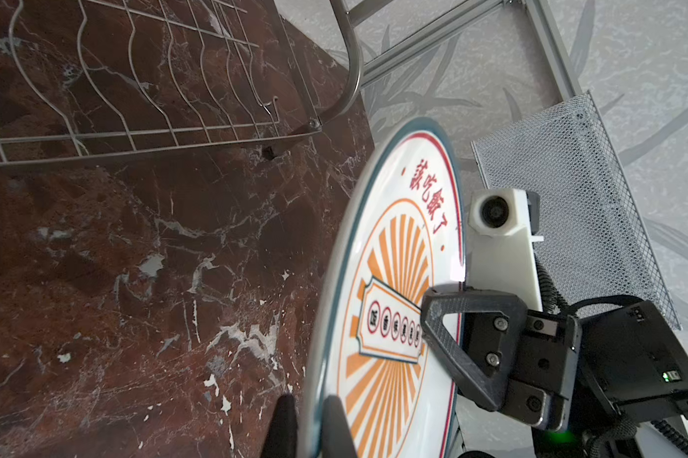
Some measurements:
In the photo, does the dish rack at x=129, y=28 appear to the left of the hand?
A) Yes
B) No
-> A
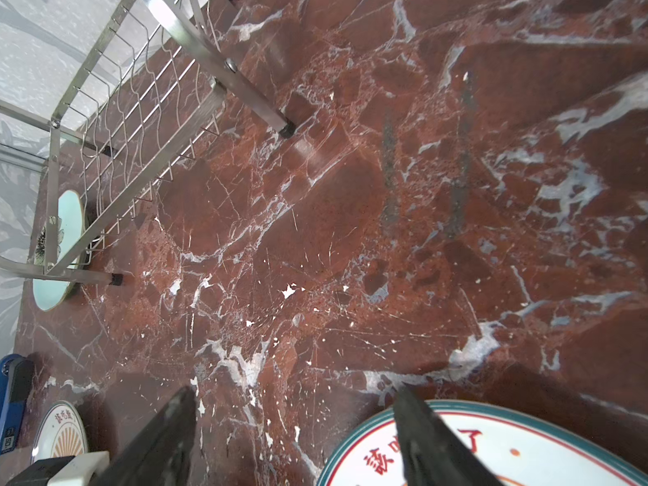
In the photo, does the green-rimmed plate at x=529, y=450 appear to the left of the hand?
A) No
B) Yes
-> A
